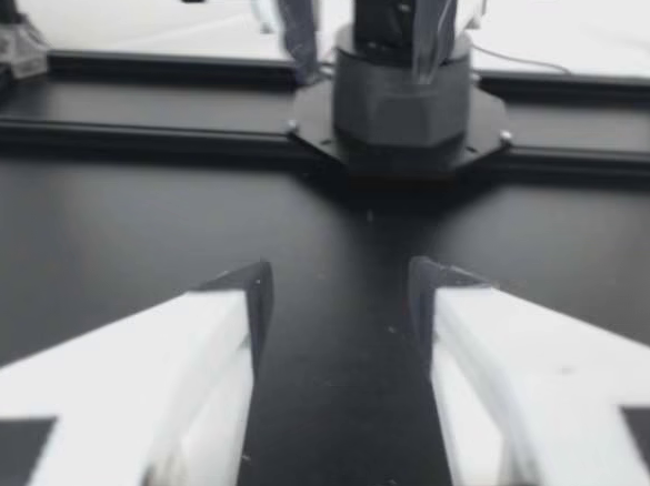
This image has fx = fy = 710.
Prompt: Camera-to-spot at (331, 468) range?
1. 14.9 in 2. 25.5 in 3. 43.5 in
Response: 1.

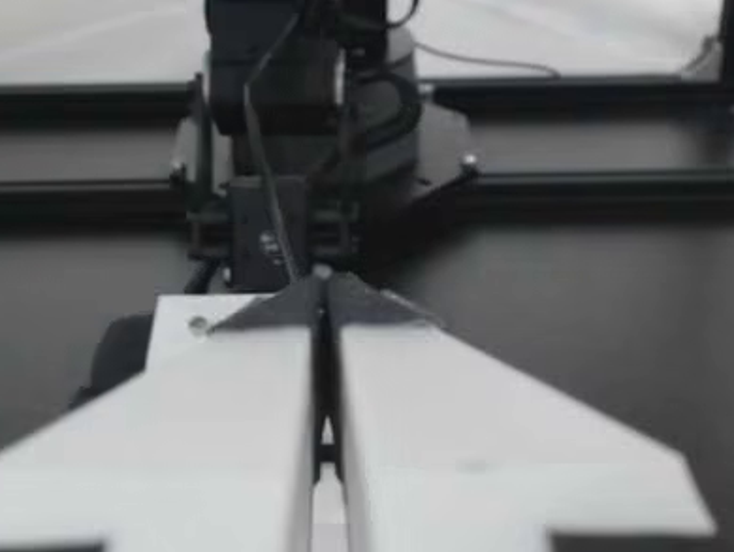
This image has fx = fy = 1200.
Prompt: Camera-to-spot at (66, 276) range?
1. 27.7 in 2. 207.3 in 3. 106.0 in 4. 54.2 in
Response: 1.

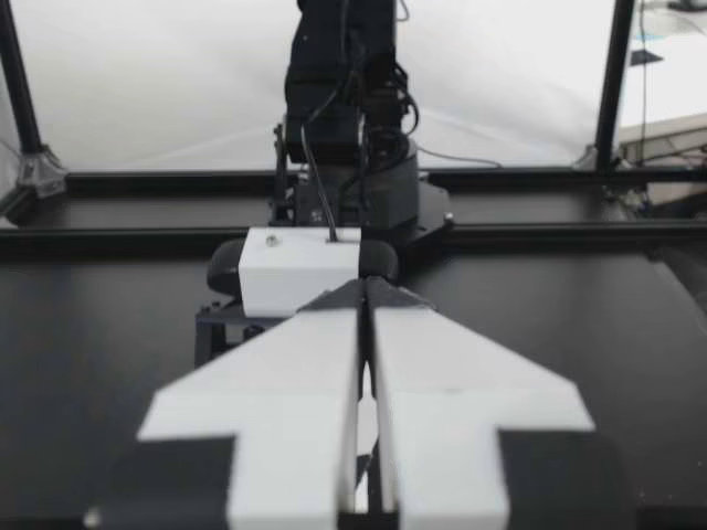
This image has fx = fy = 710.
Prompt: Camera-to-spot at (78, 505) range?
1. 18.3 in 2. 27.7 in 3. 12.1 in
Response: 1.

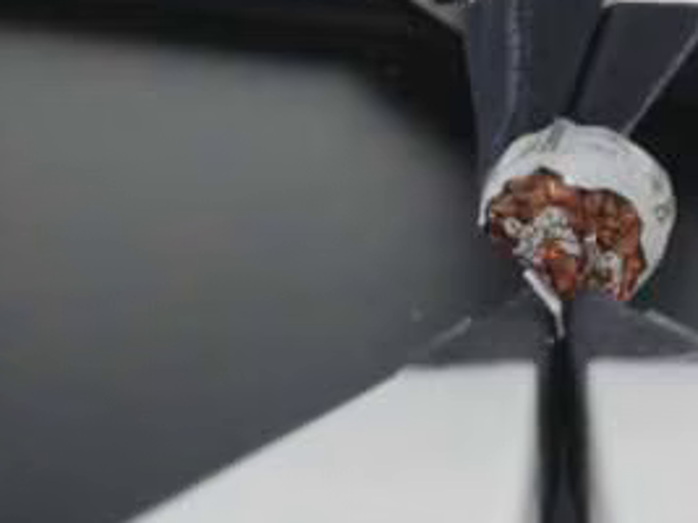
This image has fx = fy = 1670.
Prompt: Camera-to-spot at (84, 69) range?
1. 90.9 in 2. 24.0 in 3. 46.7 in
Response: 2.

